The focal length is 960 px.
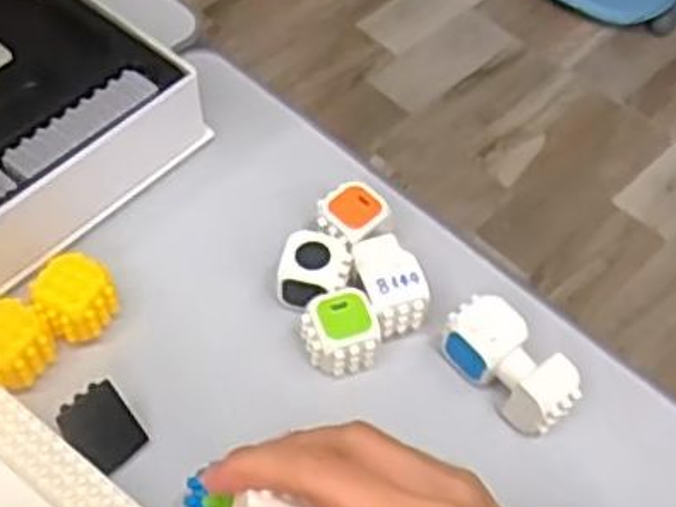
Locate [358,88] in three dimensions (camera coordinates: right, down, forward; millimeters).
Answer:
(29, -239, 1411)

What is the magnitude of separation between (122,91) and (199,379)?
0.529 ft

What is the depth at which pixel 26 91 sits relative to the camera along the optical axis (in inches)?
20.59

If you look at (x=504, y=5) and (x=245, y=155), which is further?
(x=504, y=5)

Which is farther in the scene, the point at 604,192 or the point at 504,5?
the point at 504,5

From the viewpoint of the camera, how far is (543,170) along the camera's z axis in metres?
1.39

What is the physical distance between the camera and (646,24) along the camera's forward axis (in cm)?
155.1

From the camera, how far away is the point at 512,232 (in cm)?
133.2

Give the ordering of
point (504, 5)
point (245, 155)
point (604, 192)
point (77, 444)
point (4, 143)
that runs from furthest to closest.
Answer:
point (504, 5), point (604, 192), point (245, 155), point (4, 143), point (77, 444)

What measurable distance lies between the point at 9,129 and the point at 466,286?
25.3cm

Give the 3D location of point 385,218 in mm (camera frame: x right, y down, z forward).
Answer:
(25, -18, 504)

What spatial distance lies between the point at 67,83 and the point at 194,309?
0.469ft

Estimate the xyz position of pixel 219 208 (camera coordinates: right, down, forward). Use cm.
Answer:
(-6.6, -2.5, 53.8)

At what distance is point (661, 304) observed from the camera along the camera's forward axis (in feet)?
4.11

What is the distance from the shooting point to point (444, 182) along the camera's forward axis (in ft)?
4.51

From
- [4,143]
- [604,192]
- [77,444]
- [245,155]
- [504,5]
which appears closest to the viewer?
[77,444]

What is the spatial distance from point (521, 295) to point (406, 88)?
1.02 metres

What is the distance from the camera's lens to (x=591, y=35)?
5.004ft

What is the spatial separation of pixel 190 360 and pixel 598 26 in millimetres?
1247

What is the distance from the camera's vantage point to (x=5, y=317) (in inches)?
18.04

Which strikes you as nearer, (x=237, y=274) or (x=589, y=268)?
(x=237, y=274)

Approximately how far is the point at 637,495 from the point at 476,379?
0.304 ft

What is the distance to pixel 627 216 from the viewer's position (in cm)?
135.0
